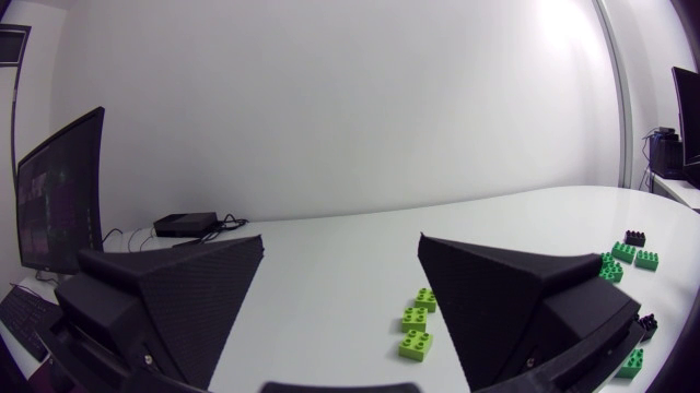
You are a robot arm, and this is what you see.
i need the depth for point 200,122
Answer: Estimated at 779 millimetres.
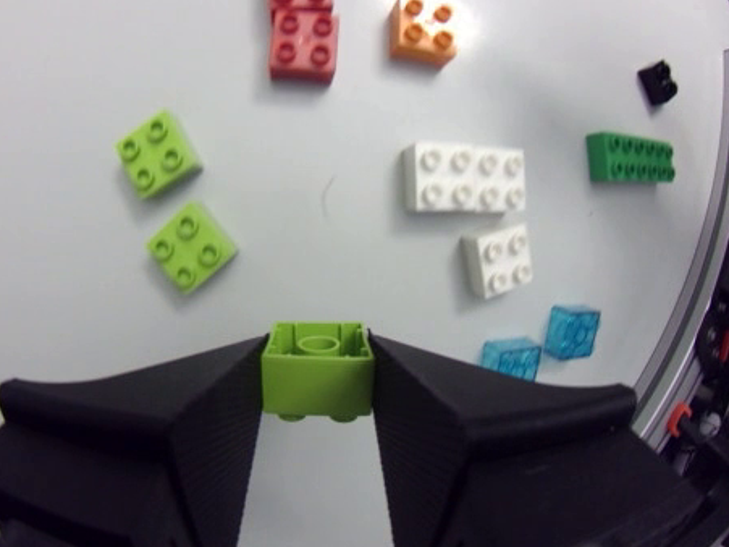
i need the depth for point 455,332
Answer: Estimated at 206 millimetres.
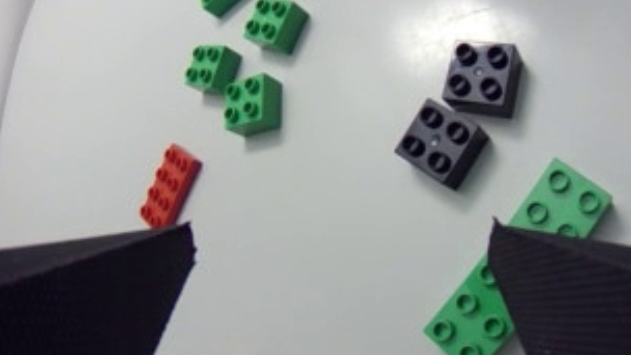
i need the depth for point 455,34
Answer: Estimated at 238 millimetres.
